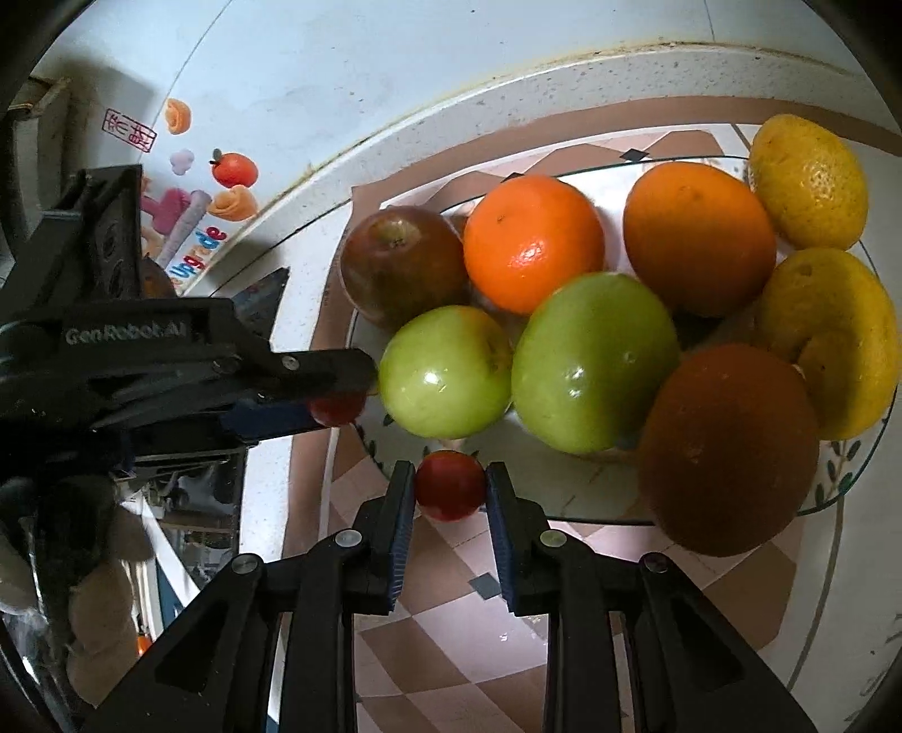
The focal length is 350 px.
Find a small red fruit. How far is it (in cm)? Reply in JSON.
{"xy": [449, 482], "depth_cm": 11.1}
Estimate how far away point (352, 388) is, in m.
0.129
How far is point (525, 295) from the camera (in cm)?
12.9
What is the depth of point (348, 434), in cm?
21.8
